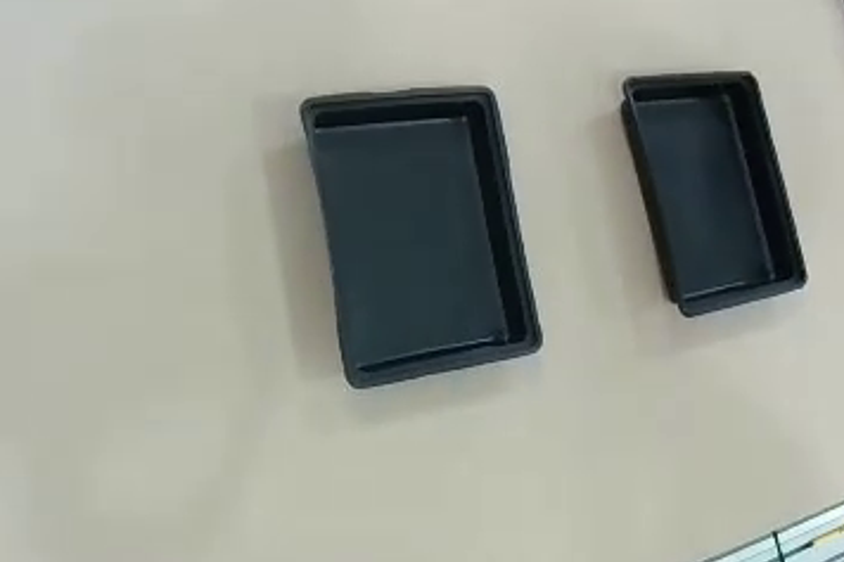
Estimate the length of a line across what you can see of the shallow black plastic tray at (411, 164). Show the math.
Actual size ≈ 13.0 cm
Opposite edges: (329, 245), (515, 211)
Size in the image = √((515 − 329)² + (245 − 211)²) = 189 px
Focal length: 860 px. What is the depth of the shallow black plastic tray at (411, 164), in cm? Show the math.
Distance = focal length × actual size / size in the image = 860 × 13.0 / 189 = 59.2 cm
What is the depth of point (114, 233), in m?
0.491
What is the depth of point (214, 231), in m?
0.519
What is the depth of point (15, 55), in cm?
45.7
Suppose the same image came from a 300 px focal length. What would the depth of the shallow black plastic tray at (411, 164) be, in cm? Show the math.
Distance = focal length × actual size / size in the image = 300 × 13.0 / 189 = 20.6 cm
